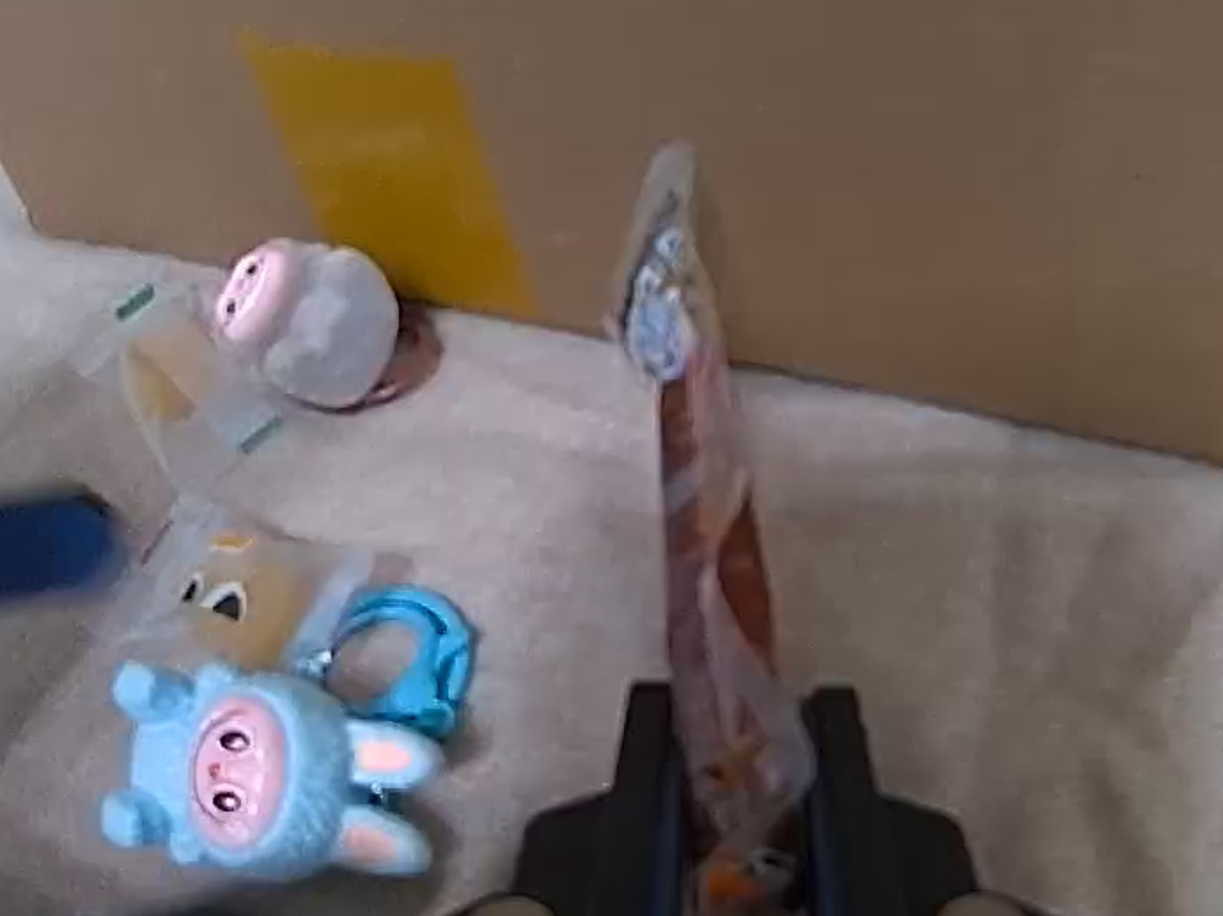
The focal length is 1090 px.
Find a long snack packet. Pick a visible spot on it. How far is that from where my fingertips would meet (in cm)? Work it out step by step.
Where the fingertips would meet: at (752, 734), depth ≈ 12.9 cm
Long snack packet: at (741, 737), depth ≈ 11.3 cm
Ahead = object depth − fingertip depth = 11.3 − 12.9 = -1.6 cm
Right of the fingertips ≈ -0.1 cm
Down from the fingertips ≈ -0.4 cm
Total distance = √(ahead² + right² + down²) = √((-1.6)² + (-0.1)² + (-0.4)²) = 1.7 cm
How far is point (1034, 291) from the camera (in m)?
0.147
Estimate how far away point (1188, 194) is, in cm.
12.4
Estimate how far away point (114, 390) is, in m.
0.211
